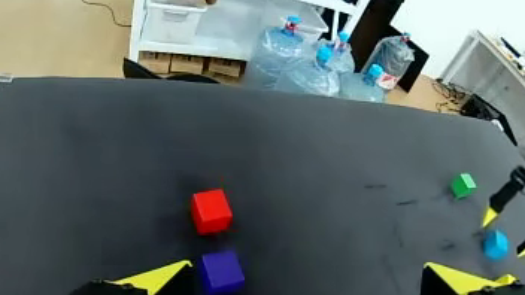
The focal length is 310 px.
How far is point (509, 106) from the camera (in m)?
2.887
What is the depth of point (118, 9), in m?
1.714
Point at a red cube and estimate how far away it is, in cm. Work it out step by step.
Pixel: (211, 210)
Endpoints: (211, 189), (211, 234)
Size in pixels = 234 − 189 = 45 px
Physical size ≈ 4.3 cm
Distance from the camera = focal length × physical size / size in pixels = 310 × 4.3 / 45 = 29.6 cm
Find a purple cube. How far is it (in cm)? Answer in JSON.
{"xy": [219, 268], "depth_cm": 23.9}
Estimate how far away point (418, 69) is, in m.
2.239
